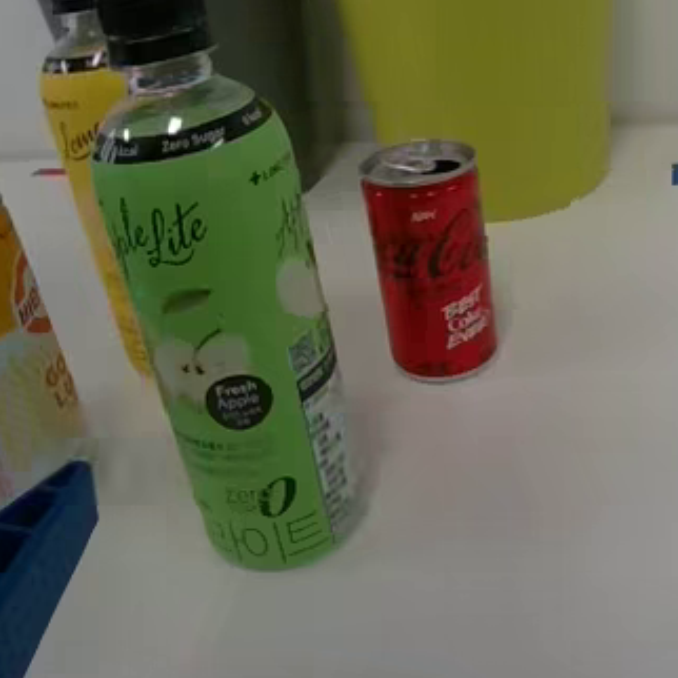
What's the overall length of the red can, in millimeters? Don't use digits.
One hundred ten millimetres
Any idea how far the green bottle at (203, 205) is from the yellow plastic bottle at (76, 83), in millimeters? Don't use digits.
One hundred sixty-one millimetres
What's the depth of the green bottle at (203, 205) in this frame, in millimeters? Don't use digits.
Two hundred thirty-six millimetres
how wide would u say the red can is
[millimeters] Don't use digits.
Forty-nine millimetres
